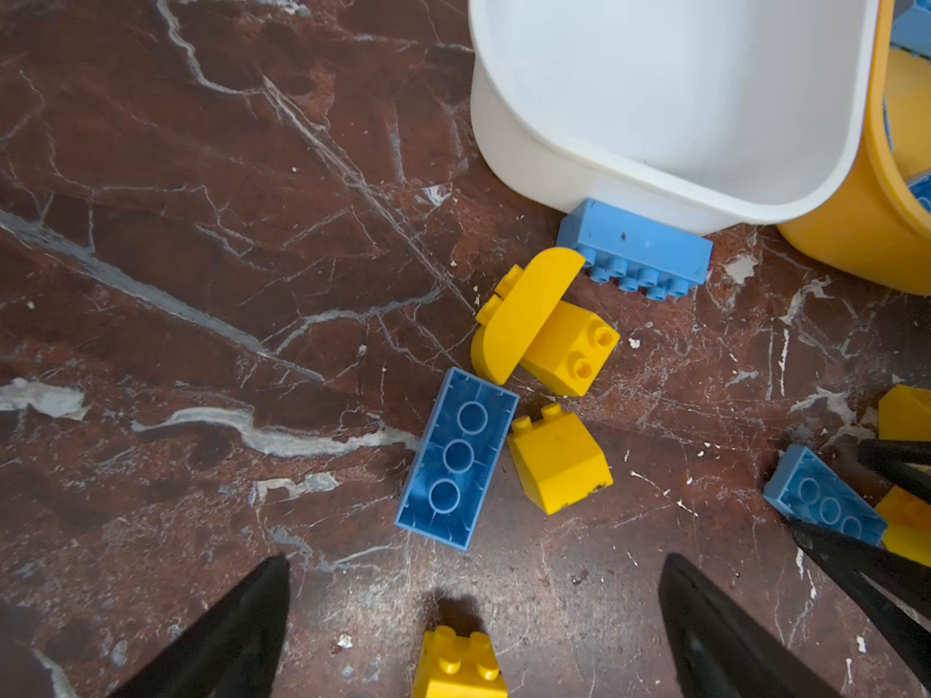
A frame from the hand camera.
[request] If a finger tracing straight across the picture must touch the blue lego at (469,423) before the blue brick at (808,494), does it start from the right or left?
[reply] Left
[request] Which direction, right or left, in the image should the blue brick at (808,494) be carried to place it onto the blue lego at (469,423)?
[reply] Left
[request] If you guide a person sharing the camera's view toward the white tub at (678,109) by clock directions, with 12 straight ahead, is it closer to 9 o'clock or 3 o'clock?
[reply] 3 o'clock
